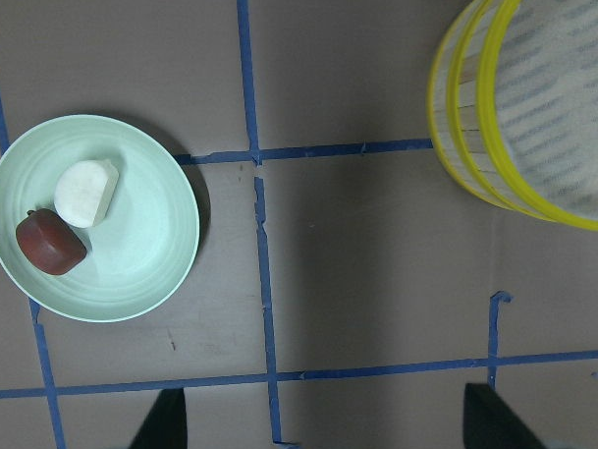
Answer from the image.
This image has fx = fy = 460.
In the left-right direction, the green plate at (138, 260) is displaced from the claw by 16.5 cm to the left.
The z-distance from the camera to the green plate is 46.4 cm.
